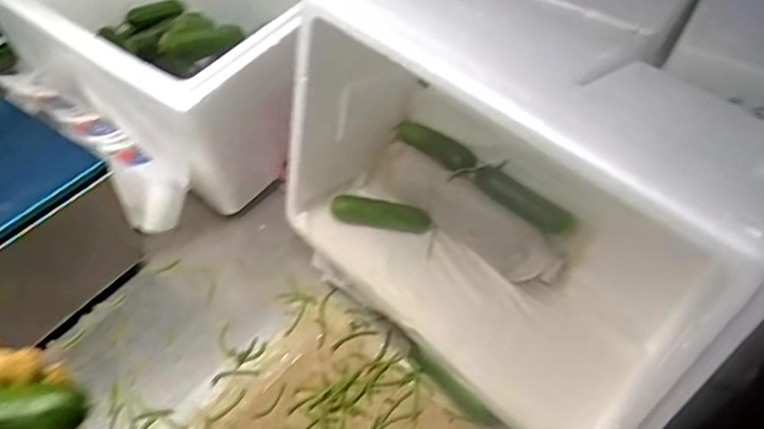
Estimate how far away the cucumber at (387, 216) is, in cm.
67.9
